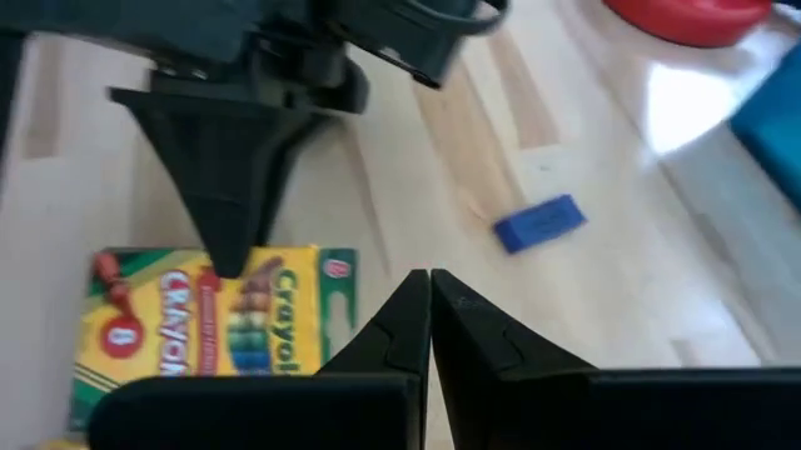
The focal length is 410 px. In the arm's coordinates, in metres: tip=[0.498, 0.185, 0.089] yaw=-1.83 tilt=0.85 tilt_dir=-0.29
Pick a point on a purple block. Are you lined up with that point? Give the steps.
Purple block: at (538, 224)
Going straight down, the gripper lands at: (411, 359)
Error right in the image ≈ 0.071 m
Error up in the image ≈ 0.073 m
Image right, in the arm's axes = (cos(yaw), sin(yaw)) = (cos(-1.83), sin(-1.83)) = (-0.256, -0.967)
Image up, in the arm's axes = (-sin(yaw), cos(yaw)) = (0.967, -0.256)
Move = error right × image right + error up × image up = 0.071 × (-0.256, -0.967) + 0.073 × (0.967, -0.256) = (0.052, -0.087) m
Target = tip + move = (0.498, 0.185) + (0.052, -0.087) = (0.550, 0.098) m
Distance to move = √(0.052² + (-0.087)²) = 0.101 m
Lined up (within 0.02 m)? 0.101 ≥ 0.02, so no
